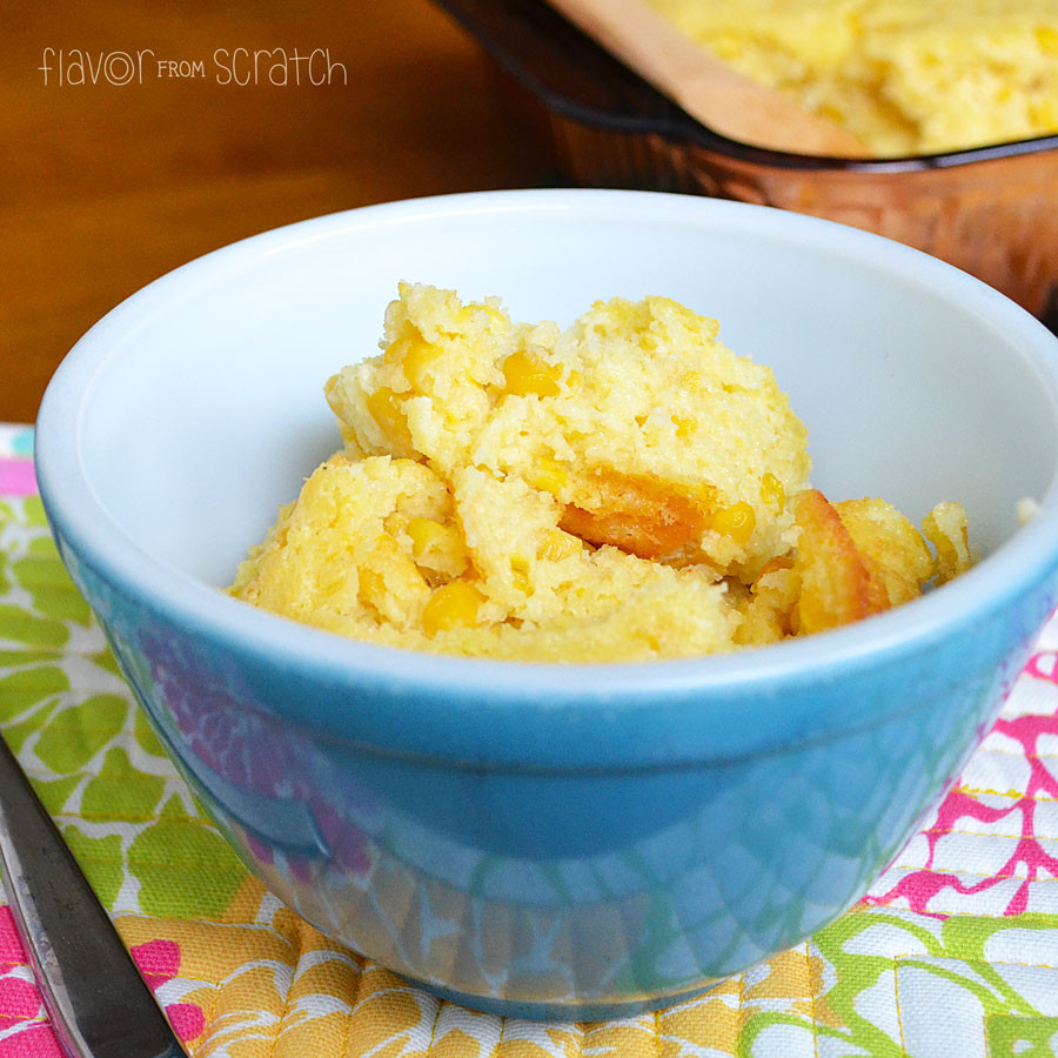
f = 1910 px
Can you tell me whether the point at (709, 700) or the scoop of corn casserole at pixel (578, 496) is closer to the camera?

the point at (709, 700)

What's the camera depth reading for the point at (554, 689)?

8.3 in

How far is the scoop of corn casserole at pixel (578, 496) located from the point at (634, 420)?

0.5 in

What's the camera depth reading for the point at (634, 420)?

10.7 in

